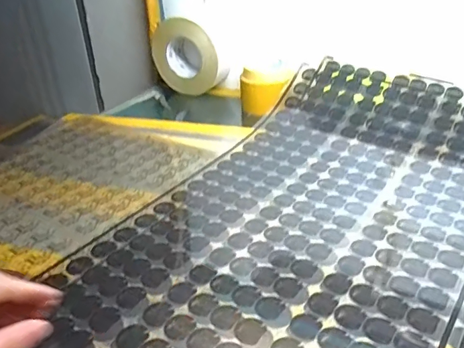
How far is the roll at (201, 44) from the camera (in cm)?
84.1
